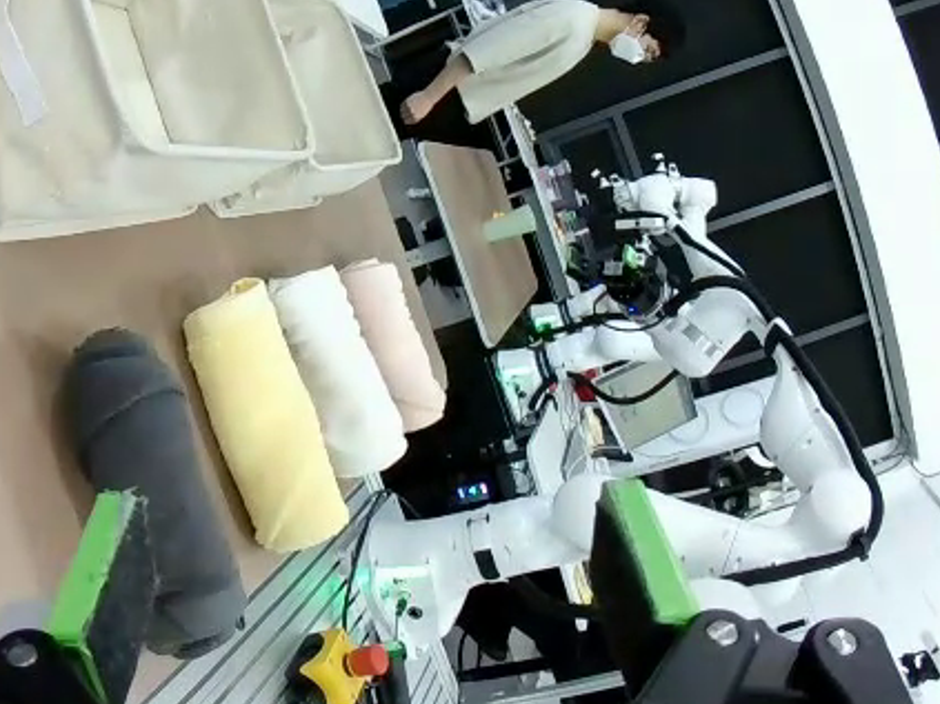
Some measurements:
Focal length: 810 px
The yellow towel seen at (256, 394) from the dark grey towel seen at (127, 409), distance? Measure in millimeters.
Answer: 168 millimeters.
I'm wondering whether the yellow towel seen at (256, 394) is less wide than 100 millimeters. (Y/N)
Answer: Y.
The yellow towel seen at (256, 394) and the dark grey towel seen at (127, 409): which one is nearer to the camera?
Answer: The dark grey towel.
How long is the yellow towel seen at (256, 394) from one end to the other? Measure in millimeters.
Answer: 209 millimeters.
